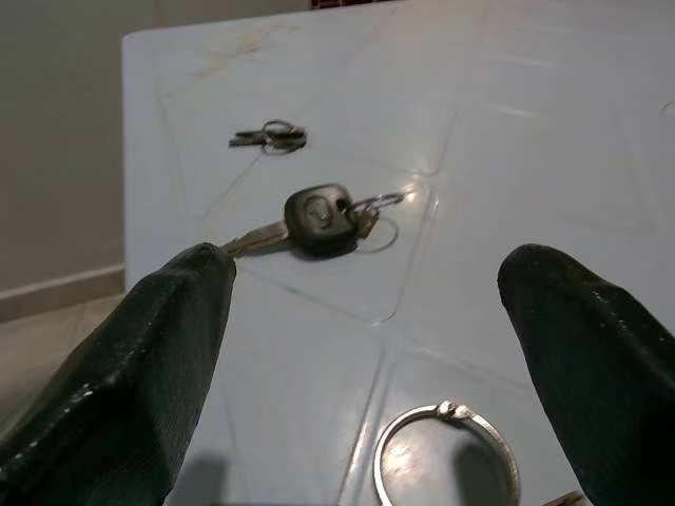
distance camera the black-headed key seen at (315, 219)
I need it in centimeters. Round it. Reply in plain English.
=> 20 cm from the camera.
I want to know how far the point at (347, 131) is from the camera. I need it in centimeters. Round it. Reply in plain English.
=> Somewhere near 31 cm.
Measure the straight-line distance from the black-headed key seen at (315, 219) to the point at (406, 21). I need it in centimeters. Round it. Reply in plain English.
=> It's about 46 cm.
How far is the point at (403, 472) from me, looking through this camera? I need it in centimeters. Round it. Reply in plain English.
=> Around 13 cm.
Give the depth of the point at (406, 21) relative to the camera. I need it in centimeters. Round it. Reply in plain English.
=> About 56 cm from the camera.
